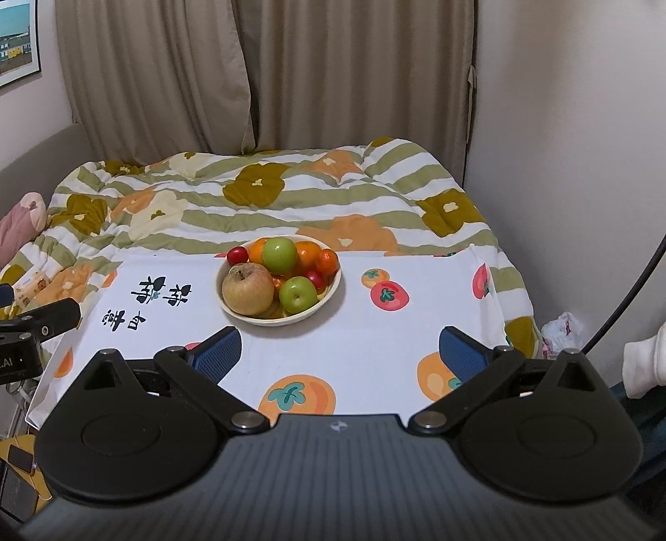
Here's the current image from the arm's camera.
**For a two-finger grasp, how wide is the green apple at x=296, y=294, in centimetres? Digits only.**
5.2

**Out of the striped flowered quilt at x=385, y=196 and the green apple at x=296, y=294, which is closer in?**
green apple

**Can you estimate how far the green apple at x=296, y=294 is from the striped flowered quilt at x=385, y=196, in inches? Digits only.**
25.5

